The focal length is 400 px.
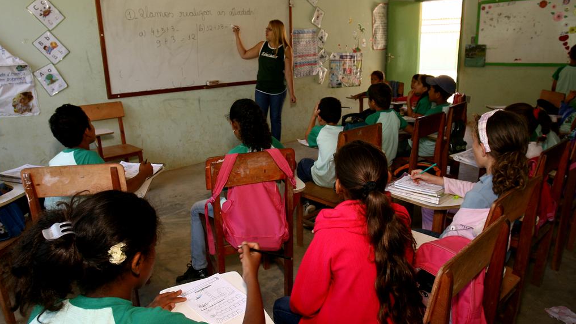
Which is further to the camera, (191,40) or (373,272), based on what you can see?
(191,40)

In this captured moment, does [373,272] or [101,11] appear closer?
[373,272]

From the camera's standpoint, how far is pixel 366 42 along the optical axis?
6.39 m

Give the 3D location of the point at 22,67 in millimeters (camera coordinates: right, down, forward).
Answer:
(-2281, -812, 3517)

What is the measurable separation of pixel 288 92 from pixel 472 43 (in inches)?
123

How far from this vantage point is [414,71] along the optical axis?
6883mm

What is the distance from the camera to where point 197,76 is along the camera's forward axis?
180 inches

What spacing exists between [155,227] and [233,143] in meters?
4.11

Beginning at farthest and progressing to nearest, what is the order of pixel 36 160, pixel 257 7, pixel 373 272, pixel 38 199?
pixel 257 7, pixel 36 160, pixel 38 199, pixel 373 272

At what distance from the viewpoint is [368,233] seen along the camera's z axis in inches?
42.8

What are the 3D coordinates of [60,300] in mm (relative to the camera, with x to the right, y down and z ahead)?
(-476, 291, 851)

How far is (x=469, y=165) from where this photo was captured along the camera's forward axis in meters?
2.68

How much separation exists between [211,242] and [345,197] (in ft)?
3.31

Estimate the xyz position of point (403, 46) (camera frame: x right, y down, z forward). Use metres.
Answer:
(1.88, -1.87, 6.56)

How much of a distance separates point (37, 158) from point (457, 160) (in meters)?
3.58

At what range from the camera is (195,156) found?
4.80m

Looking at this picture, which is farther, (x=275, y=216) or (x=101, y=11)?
(x=101, y=11)

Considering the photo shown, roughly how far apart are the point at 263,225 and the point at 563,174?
159 centimetres

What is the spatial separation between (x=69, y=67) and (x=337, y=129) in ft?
8.73

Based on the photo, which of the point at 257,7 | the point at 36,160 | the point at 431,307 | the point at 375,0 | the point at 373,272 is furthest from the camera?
the point at 375,0

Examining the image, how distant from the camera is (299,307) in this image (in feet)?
3.88

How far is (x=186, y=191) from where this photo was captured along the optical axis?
3.90 m

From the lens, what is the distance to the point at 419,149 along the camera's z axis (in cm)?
338
